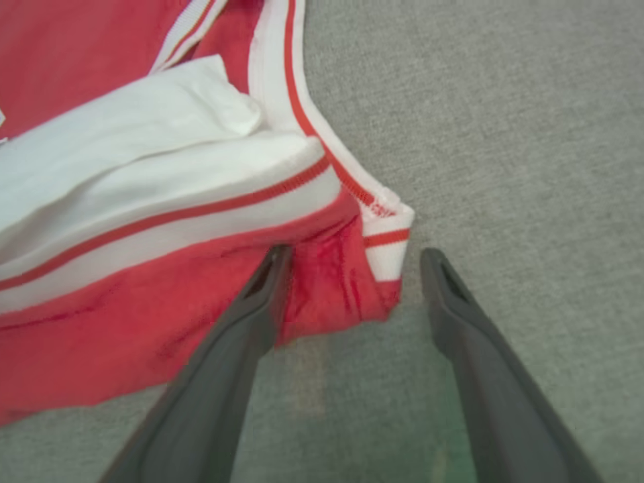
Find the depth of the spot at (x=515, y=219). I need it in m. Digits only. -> 0.093
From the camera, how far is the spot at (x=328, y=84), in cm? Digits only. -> 12.2
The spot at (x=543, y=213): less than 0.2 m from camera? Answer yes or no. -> yes
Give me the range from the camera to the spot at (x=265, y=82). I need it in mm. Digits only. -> 126
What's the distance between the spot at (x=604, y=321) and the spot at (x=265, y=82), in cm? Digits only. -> 13.6
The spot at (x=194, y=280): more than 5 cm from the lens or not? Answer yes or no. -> yes
